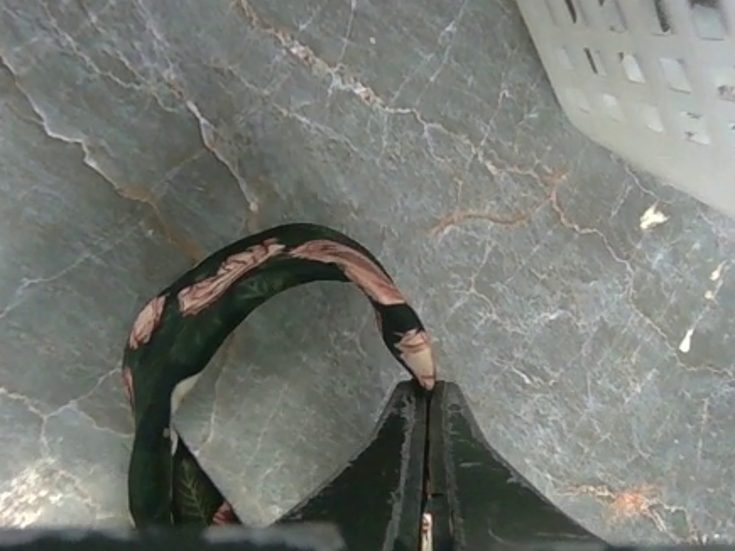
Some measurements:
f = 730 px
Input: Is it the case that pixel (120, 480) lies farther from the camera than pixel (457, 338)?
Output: No.
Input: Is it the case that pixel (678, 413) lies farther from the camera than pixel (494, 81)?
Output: Yes.
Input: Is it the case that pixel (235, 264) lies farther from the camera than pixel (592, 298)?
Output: No.
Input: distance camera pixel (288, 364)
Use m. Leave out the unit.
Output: 0.169
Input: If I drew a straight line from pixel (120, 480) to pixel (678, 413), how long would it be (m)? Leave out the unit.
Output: 0.175
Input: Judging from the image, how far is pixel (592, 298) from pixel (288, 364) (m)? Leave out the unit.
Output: 0.092
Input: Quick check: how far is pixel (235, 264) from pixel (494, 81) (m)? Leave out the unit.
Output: 0.077
